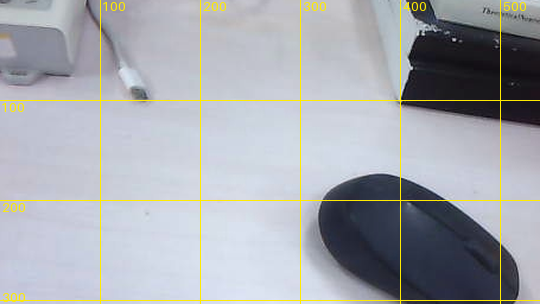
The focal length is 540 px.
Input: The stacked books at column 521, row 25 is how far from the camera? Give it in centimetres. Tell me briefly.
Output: Roughly 36.1 cm.
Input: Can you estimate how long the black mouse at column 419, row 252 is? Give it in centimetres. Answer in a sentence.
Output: I make the black mouse at column 419, row 252 about 9.3 cm.
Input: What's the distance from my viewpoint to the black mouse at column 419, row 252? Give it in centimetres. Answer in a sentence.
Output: It's roughly 22.5 cm from the lens.
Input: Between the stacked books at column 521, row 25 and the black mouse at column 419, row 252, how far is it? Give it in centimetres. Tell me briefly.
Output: approx 21.9 cm
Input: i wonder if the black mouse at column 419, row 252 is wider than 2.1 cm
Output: Yes
